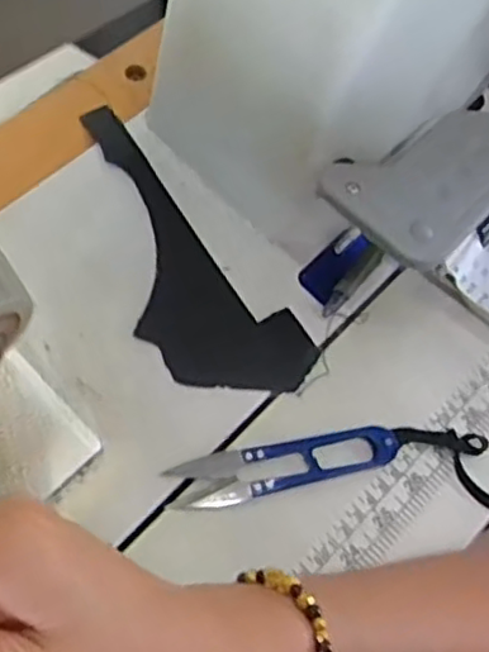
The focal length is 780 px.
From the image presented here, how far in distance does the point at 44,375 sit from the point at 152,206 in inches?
4.75

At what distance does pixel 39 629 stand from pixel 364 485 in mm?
243

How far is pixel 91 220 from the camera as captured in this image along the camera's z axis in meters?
0.449

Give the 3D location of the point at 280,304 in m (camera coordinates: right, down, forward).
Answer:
(0.020, -0.013, 0.456)

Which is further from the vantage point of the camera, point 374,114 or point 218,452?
point 218,452

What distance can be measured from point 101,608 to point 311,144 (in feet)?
0.806

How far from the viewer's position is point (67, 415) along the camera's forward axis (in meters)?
0.397

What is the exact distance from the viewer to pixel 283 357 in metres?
0.441

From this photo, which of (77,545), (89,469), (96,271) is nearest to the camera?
(77,545)

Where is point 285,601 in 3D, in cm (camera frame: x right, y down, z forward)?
(1.3, 8.9, 26.4)

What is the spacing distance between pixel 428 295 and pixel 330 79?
0.182 meters

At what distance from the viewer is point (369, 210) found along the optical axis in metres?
0.375

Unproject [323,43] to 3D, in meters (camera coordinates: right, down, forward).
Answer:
(0.033, -0.118, 0.322)

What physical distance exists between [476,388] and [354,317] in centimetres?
7.8

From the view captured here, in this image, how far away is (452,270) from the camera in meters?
0.466

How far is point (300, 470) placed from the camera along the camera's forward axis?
0.413 m

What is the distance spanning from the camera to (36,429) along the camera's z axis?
38.8cm

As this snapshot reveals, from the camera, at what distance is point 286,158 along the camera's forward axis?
0.405 m

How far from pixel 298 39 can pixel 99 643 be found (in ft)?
0.808

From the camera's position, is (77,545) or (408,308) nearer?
(77,545)

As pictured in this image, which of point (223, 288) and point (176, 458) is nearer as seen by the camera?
point (176, 458)

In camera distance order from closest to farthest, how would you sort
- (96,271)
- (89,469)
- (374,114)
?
(374,114) → (89,469) → (96,271)

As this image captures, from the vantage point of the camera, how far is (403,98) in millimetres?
348
